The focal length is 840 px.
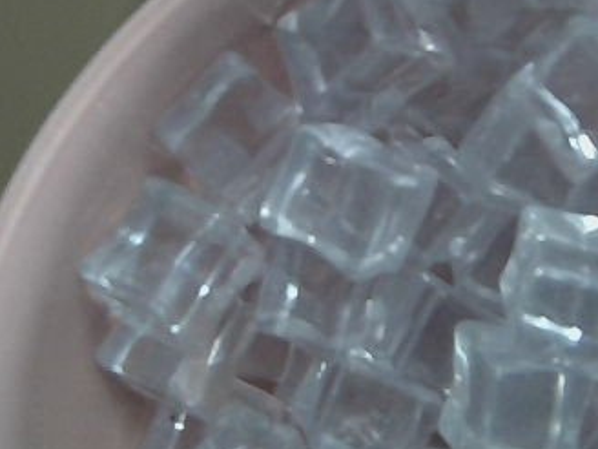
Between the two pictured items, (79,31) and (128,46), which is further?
(79,31)

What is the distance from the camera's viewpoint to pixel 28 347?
15.5 centimetres

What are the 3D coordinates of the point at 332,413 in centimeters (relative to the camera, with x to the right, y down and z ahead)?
(0.7, 3.6, 16.7)

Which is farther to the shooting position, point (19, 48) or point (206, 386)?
point (19, 48)

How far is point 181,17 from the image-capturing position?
0.510ft

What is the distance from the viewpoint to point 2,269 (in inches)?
5.91

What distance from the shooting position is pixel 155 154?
164mm

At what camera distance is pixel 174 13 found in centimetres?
15.5

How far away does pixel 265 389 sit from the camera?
0.170m

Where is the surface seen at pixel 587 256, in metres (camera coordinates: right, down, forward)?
(0.053, 0.006, 0.156)

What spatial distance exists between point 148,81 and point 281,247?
0.135 ft

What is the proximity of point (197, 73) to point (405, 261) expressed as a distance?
54 mm

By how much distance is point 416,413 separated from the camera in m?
0.165

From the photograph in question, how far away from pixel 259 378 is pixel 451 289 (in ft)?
0.136

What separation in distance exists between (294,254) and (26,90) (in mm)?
102

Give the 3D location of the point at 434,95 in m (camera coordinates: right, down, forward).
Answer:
(0.027, -0.025, 0.164)

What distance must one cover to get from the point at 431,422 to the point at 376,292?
2.6cm

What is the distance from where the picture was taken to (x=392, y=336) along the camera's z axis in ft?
0.540

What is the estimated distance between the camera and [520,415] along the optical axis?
0.516 ft

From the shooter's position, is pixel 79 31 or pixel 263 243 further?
pixel 79 31

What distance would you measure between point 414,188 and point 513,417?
1.78 inches
